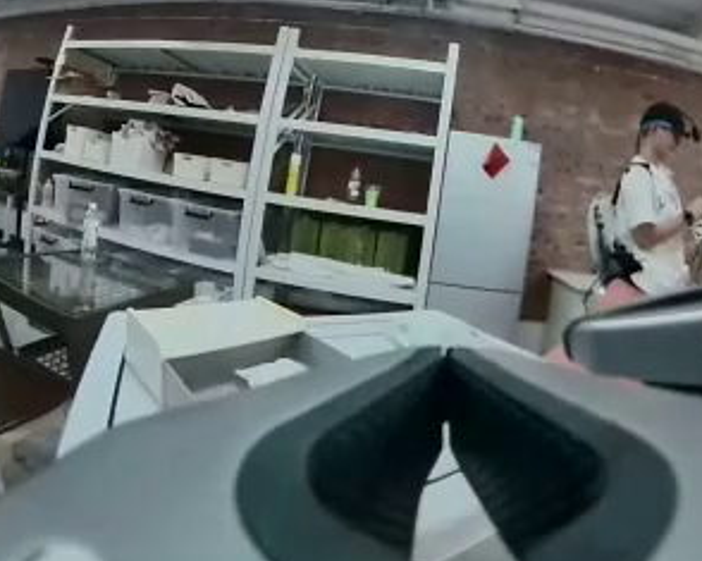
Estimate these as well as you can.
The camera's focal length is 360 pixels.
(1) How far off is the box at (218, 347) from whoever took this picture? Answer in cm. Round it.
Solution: 51 cm
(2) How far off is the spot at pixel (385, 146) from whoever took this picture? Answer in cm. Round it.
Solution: 214 cm
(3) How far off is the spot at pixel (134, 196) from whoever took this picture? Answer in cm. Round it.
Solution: 216 cm
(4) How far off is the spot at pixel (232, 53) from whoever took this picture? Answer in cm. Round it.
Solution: 198 cm
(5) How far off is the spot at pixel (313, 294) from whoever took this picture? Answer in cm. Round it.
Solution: 260 cm
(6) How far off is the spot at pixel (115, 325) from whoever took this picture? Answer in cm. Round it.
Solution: 67 cm
